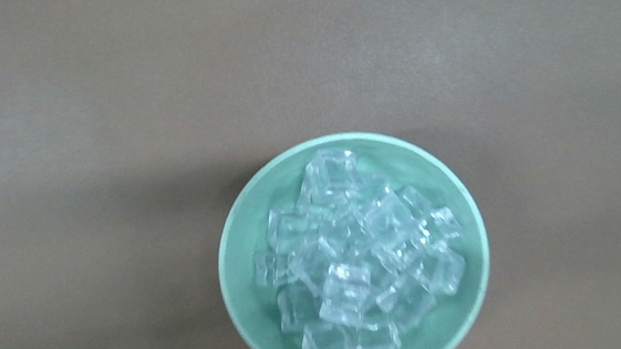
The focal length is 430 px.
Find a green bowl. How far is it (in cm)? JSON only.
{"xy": [404, 162], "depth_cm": 20.9}
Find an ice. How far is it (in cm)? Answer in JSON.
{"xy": [328, 344], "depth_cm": 23.3}
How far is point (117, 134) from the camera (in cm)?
24.7
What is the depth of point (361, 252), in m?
0.227
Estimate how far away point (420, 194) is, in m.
0.220
